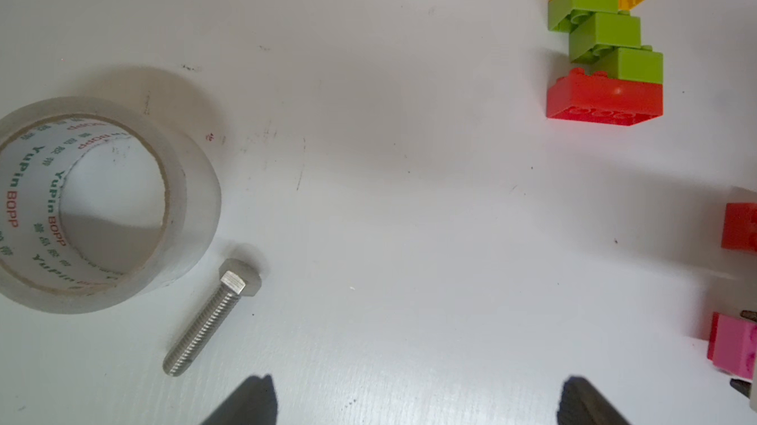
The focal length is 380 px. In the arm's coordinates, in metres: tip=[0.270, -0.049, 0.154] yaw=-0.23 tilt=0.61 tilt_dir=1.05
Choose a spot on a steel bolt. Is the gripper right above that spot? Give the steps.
Steel bolt: pixel (240, 280)
Spot straight below the gripper: (373, 295)
Offset right in the image ~ -0.074 m
Offset up in the image ~ 0.013 m
Image right, in the arm's axes = (cos(yaw), sin(yaw)) = (cos(-0.23), sin(-0.23)) = (0.974, -0.228)
Image up, in the arm's axes = (-sin(yaw), cos(yaw)) = (0.228, 0.974)
Move = offset right * image right + offset up * image up = -0.074 * (0.974, -0.228) + 0.013 * (0.228, 0.974) = (-0.069, 0.030) m
New position = tip + move = (0.270, -0.049) + (-0.069, 0.030) = (0.201, -0.019) m
Distance to move = sqrt((-0.069)**2 + 0.030**2) = 0.075 m
Lined up (within 0.02 m)? 0.075 >= 0.02, so no
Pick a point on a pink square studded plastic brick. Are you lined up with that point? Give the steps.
Pink square studded plastic brick: pixel (736, 337)
Spot straight below the gripper: (373, 295)
Offset right in the image ~ 0.236 m
Offset up in the image ~ -0.029 m
Image right, in the arm's axes = (cos(yaw), sin(yaw)) = (cos(-0.23), sin(-0.23)) = (0.974, -0.228)
Image up, in the arm's axes = (-sin(yaw), cos(yaw)) = (0.228, 0.974)
Move = offset right * image right + offset up * image up = 0.236 * (0.974, -0.228) + (-0.029) * (0.228, 0.974) = (0.223, -0.082) m
New position = tip + move = (0.270, -0.049) + (0.223, -0.082) = (0.493, -0.131) m
Distance to move = sqrt(0.223**2 + (-0.082)**2) = 0.238 m
Lined up (within 0.02 m)? 0.238 >= 0.02, so no
